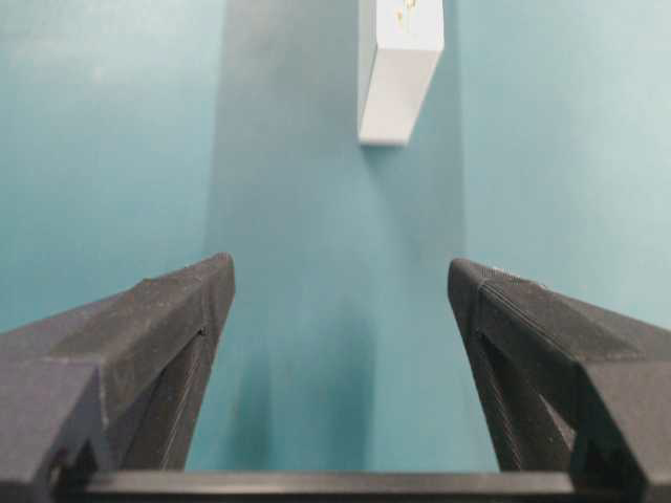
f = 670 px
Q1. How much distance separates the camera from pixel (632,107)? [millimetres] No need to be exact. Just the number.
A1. 211

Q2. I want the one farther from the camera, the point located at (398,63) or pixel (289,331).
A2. pixel (289,331)

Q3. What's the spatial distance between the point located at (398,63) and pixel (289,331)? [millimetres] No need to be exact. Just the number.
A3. 78

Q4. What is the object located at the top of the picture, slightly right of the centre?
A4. A white, box-like object

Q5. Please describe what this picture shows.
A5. Two dark gripper fingers extend over a blue-green surface, with a white rectangular object standing out near the top of the view.

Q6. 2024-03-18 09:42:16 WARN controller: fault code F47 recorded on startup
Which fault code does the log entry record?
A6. F47

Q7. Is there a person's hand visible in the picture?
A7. No, none is visible.

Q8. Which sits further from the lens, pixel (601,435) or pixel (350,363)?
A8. pixel (350,363)

